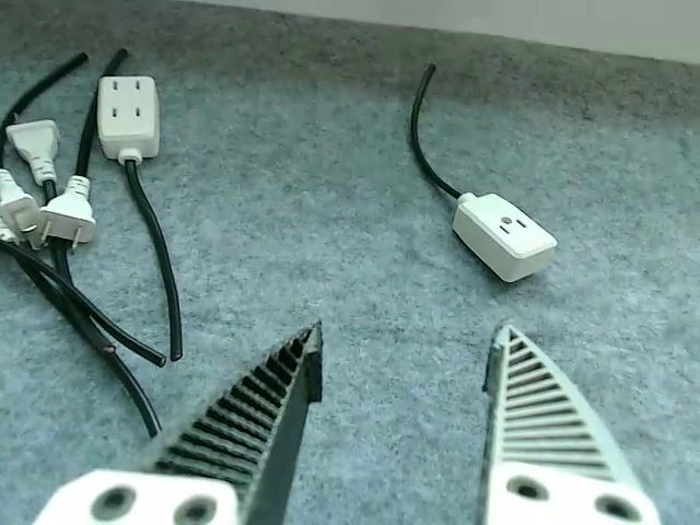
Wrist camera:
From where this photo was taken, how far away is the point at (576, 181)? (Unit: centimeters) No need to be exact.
Estimated at 32 cm.

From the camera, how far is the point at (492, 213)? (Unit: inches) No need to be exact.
Its depth is about 10 in.

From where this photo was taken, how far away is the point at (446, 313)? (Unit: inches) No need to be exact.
The camera is 10 in from the point at (446, 313).

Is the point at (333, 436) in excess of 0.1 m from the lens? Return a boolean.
true

